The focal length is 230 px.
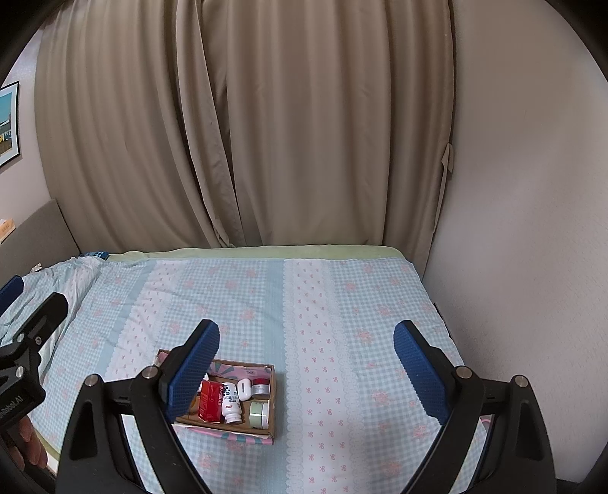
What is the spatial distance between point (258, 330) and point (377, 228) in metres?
0.638

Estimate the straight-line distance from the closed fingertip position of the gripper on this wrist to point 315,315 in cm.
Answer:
55.2

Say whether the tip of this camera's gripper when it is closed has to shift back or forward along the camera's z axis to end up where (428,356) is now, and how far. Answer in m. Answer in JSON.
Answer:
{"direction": "back", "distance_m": 0.050}

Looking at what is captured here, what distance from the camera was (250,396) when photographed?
453 millimetres

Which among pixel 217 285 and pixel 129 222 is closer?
pixel 217 285

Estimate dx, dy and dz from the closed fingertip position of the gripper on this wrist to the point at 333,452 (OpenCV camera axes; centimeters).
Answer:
(6.1, 37.3, 22.7)

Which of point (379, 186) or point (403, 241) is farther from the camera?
point (403, 241)

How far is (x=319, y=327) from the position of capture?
62.8 cm

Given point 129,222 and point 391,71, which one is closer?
point 391,71

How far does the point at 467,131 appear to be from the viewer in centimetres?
58.8

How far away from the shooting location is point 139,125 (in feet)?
2.073

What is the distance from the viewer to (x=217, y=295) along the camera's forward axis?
716 millimetres

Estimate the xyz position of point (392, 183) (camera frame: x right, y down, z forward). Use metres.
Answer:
(0.359, -0.295, 0.869)

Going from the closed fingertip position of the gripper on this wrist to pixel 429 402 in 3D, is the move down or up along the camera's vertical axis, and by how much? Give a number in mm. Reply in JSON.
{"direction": "down", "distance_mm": 22}

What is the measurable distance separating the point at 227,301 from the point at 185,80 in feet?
2.544

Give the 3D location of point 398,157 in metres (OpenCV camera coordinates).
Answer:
(0.364, -0.382, 0.789)

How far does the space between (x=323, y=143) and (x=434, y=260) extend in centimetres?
68.0

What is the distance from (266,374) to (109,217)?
106.9 cm

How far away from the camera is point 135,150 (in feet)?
2.265

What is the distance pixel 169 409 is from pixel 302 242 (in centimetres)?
91.9

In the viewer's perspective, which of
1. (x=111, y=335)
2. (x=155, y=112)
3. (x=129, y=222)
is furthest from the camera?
(x=129, y=222)

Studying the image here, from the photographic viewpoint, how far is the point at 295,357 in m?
0.555

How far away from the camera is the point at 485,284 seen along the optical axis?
0.595 m

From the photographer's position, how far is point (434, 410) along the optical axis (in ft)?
0.212

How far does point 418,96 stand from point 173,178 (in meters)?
0.982

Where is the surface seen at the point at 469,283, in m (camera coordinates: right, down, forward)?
(0.593, 0.098, 0.679)

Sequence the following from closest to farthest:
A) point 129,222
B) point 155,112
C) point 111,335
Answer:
point 111,335 → point 155,112 → point 129,222
